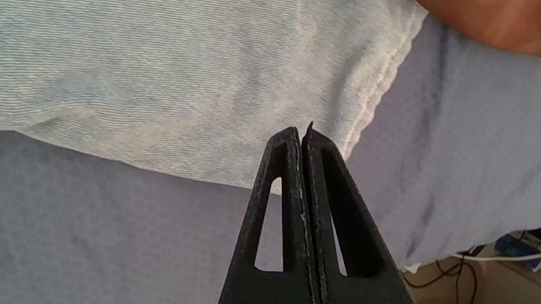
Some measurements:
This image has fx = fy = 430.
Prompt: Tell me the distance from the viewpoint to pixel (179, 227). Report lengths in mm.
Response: approximately 265 mm

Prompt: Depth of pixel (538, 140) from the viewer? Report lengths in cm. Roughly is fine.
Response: approximately 40 cm

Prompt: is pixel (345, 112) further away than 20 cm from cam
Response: yes

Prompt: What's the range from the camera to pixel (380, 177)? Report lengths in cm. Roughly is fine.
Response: approximately 32 cm

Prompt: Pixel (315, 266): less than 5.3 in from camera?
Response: yes

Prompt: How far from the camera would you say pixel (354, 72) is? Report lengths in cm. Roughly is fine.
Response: approximately 26 cm

